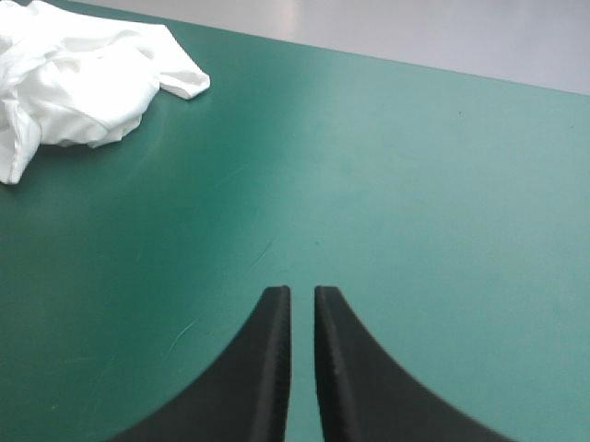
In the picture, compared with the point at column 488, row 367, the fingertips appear higher.
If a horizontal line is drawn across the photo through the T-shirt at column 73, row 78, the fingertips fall below it.
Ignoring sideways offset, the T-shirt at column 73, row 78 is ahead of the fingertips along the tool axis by 11 in.
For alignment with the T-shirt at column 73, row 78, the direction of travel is left.
